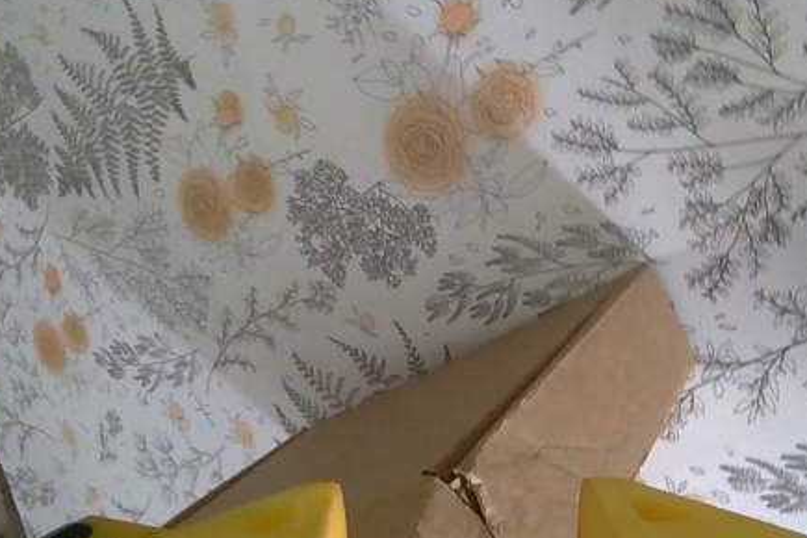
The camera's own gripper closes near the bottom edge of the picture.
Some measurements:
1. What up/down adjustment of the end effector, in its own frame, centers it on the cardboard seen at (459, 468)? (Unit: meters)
0.034 m down
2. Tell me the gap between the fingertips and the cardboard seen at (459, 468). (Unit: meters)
0.057 m
